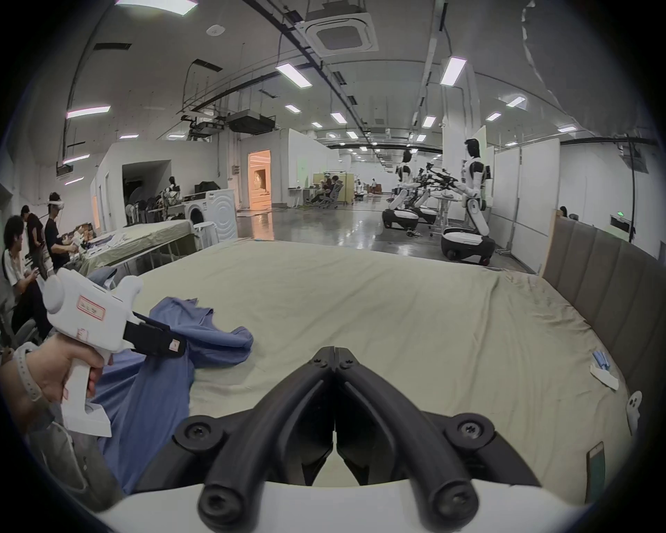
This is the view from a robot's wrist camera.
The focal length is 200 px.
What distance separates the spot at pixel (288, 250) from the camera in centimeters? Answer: 99
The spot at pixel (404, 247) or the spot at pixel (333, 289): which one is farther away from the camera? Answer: spot at pixel (404, 247)
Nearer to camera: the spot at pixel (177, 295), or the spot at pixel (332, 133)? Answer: spot at pixel (177, 295)
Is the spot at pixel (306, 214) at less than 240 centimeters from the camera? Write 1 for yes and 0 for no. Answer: 0
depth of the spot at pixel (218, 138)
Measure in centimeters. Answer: 571
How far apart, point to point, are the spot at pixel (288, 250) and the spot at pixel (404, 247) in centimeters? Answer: 208
